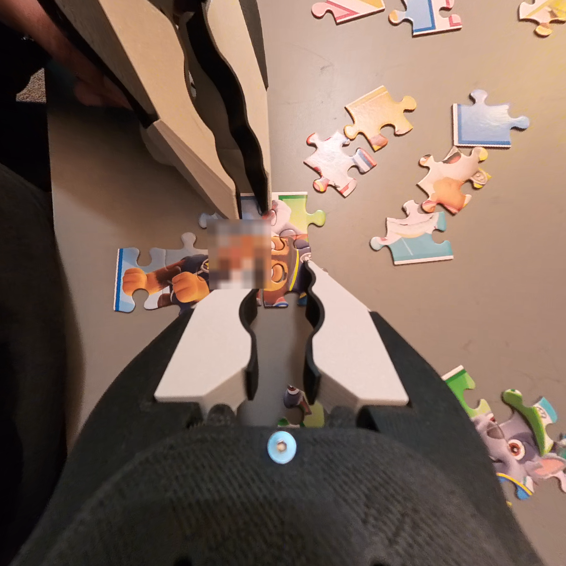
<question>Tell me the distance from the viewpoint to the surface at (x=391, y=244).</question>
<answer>Close to 15.8 centimetres.</answer>
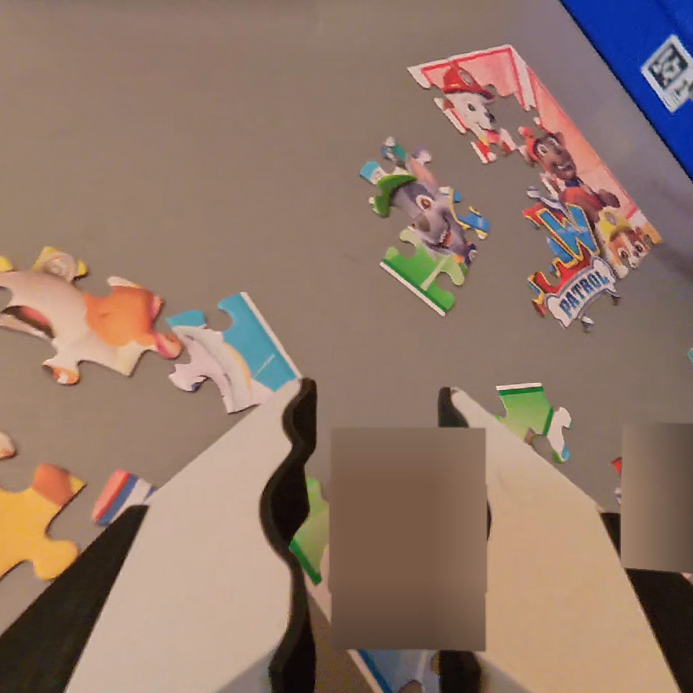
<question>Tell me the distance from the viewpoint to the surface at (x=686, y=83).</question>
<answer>Close to 45.4 centimetres.</answer>
